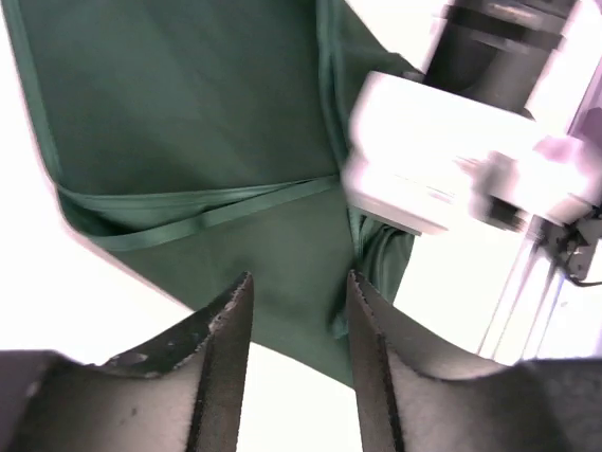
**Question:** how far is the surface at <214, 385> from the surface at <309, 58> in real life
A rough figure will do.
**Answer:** ~26cm

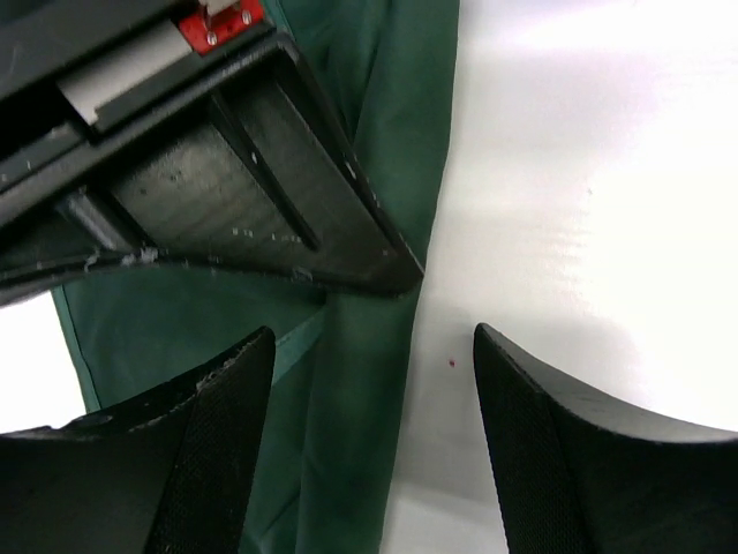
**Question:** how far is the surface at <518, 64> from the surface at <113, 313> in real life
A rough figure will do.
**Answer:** ~22cm

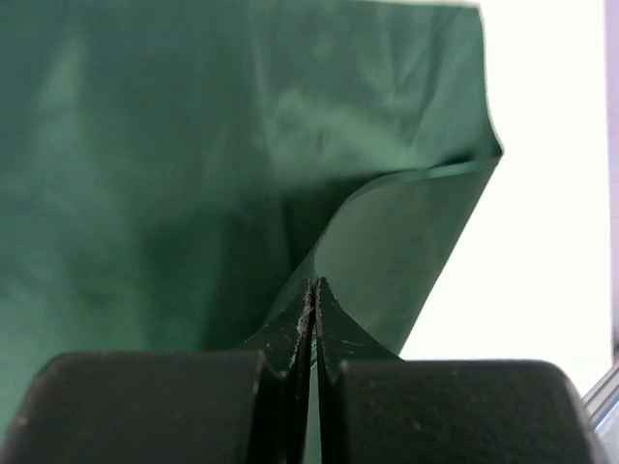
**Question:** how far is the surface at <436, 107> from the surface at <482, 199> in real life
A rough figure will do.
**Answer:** ~11cm

